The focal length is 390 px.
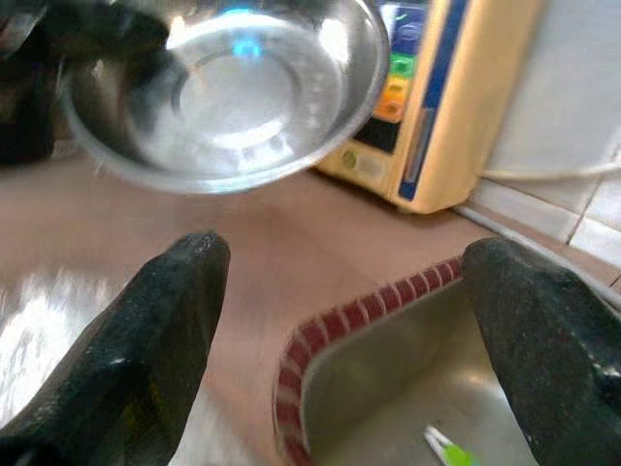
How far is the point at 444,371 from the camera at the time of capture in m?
0.388

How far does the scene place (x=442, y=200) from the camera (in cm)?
39.0

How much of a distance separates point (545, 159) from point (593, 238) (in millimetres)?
97

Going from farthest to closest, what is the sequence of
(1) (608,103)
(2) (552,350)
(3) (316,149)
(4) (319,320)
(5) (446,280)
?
(1) (608,103)
(5) (446,280)
(4) (319,320)
(3) (316,149)
(2) (552,350)

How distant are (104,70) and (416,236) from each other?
0.289 m

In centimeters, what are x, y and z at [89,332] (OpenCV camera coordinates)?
(-3.5, 1.7, 6.2)

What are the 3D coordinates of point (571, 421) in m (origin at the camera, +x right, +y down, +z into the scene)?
(0.042, 0.031, 0.061)

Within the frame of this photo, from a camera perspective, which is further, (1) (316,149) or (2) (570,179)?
(2) (570,179)

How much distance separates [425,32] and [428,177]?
125 millimetres

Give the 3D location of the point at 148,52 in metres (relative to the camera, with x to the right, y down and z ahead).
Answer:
(-0.092, -0.100, 0.222)

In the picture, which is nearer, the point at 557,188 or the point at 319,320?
the point at 319,320

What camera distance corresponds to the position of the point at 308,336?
0.235 m

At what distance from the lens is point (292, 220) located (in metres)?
0.365

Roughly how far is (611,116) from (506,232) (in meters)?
0.151

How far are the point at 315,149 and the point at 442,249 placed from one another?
0.745 feet

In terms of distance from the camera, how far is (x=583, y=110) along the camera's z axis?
398mm

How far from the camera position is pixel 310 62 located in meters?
0.221

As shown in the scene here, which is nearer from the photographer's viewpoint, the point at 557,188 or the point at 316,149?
the point at 316,149

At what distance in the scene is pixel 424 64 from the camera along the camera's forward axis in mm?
339

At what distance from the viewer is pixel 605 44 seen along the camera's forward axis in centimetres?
37.9

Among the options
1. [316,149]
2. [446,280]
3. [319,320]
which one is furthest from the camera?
[446,280]

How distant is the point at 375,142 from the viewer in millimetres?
389

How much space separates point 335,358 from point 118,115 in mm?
194
